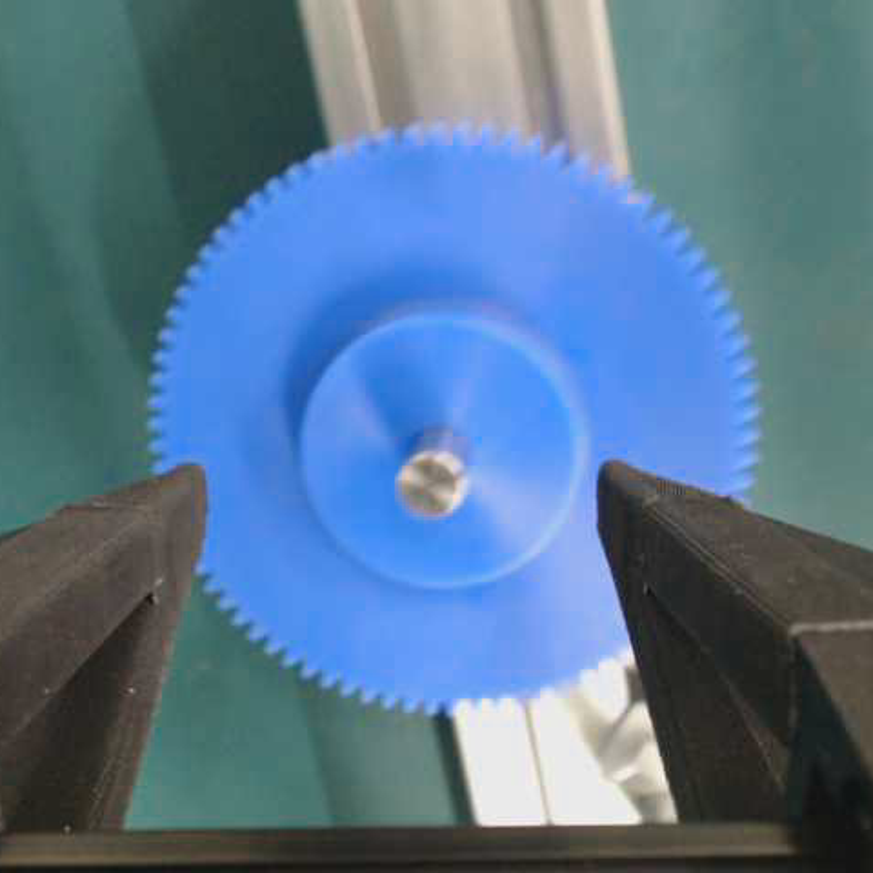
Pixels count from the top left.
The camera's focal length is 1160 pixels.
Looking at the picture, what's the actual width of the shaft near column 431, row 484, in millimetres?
13 mm
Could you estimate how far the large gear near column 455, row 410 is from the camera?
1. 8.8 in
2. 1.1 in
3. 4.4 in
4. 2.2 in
1. 8.8 in
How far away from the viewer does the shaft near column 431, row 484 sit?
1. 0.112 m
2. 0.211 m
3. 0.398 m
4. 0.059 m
2. 0.211 m
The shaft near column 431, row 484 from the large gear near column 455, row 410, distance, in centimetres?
1.8 cm
